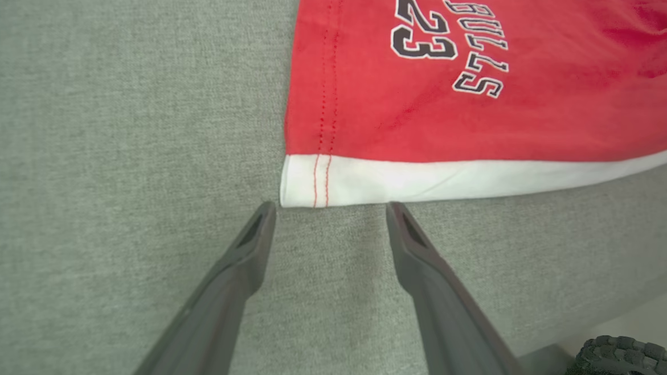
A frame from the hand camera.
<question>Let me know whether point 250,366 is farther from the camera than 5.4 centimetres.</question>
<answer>Yes.</answer>
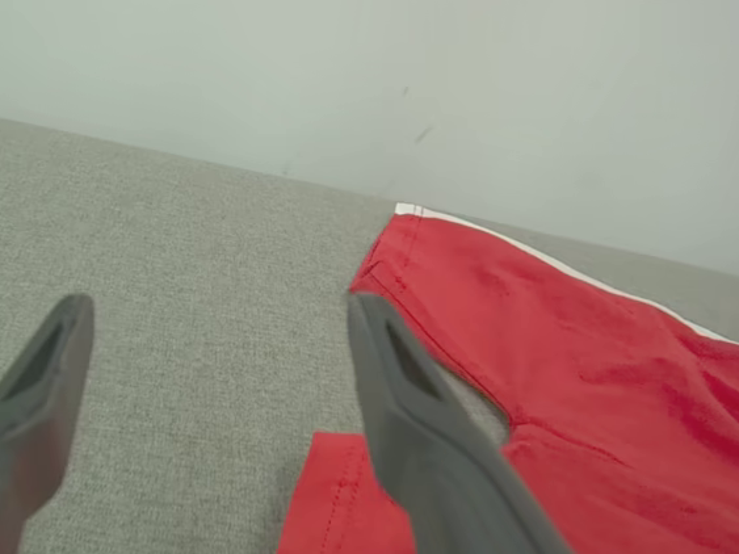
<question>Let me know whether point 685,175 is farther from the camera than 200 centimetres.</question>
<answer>No.</answer>
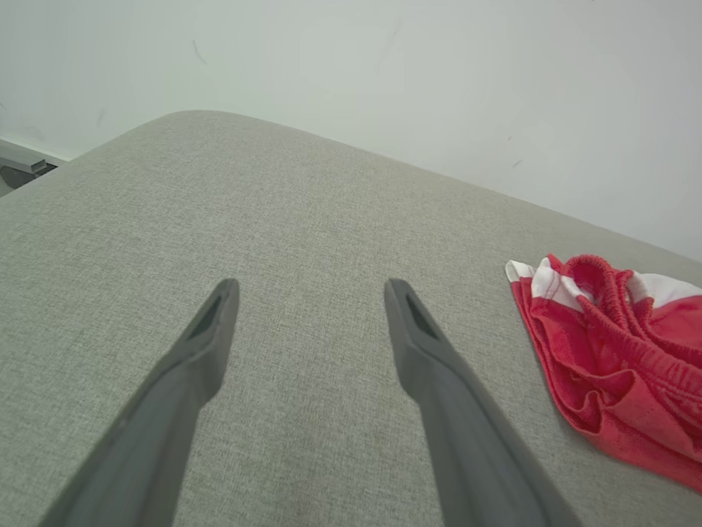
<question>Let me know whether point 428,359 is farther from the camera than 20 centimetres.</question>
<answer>No.</answer>
